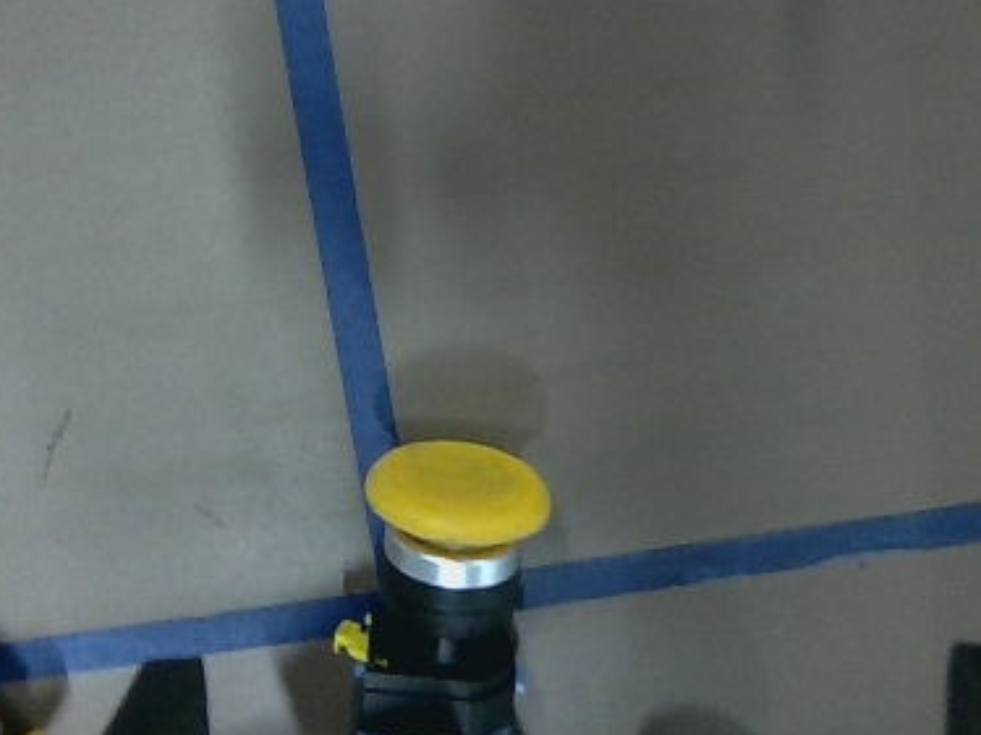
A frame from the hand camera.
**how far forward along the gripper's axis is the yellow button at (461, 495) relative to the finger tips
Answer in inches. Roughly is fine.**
around 3 inches

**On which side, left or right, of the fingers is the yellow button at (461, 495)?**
left

